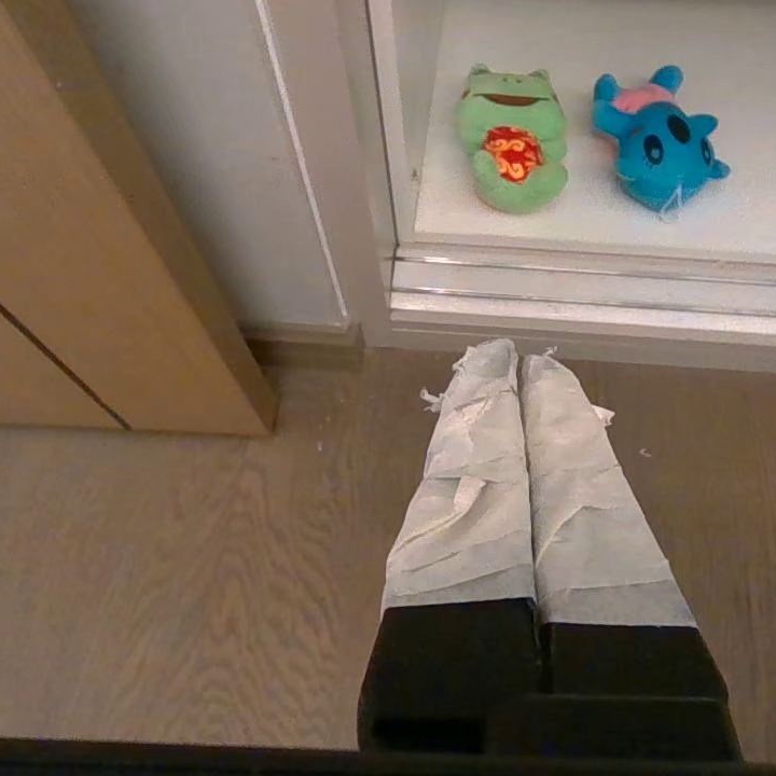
If one person said the teal-blue plush animal is left of the green plush frog and another said the green plush frog is left of the teal-blue plush animal, which claim would be right, the first claim or the second claim? Return JSON. Answer: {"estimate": "the second claim"}
To stop the teal-blue plush animal from being pushed sideways into the green plush frog, which side of the teal-blue plush animal should a stopper go on, left or right, as the camera sees it? Return JSON. Answer: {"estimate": "left"}
